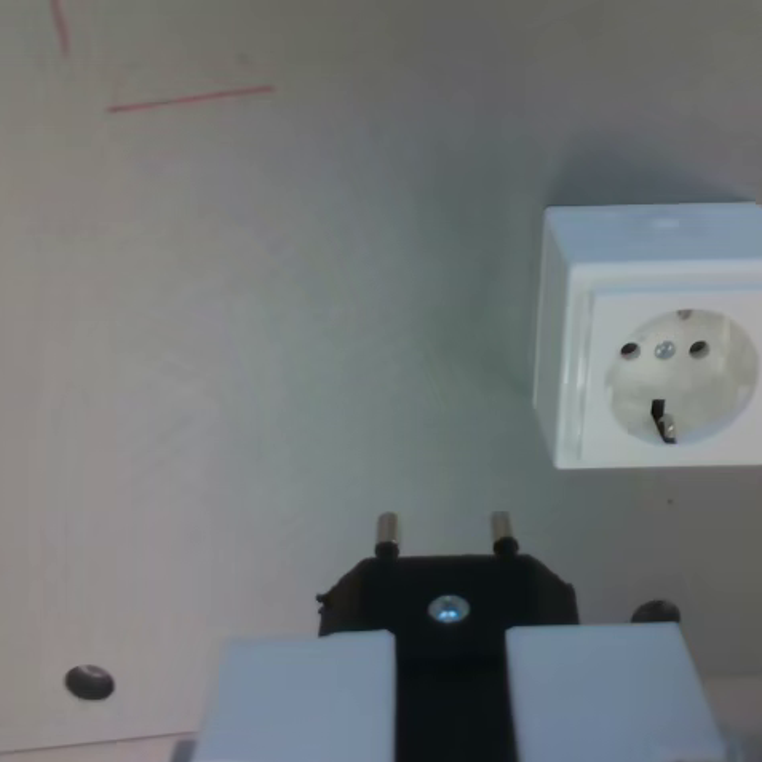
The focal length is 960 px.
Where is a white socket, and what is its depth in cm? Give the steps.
Location: (670, 312)
Opposite edges: (670, 206), (670, 464)
Size in the image = 464 - 206 = 258 px
Actual size ≈ 7.3 cm
Distance from the camera = focal length · actual size / size in the image = 960 · 7.3 / 258 = 27.2 cm
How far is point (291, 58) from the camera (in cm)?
26.4
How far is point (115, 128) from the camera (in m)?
0.271
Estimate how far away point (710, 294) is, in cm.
24.3
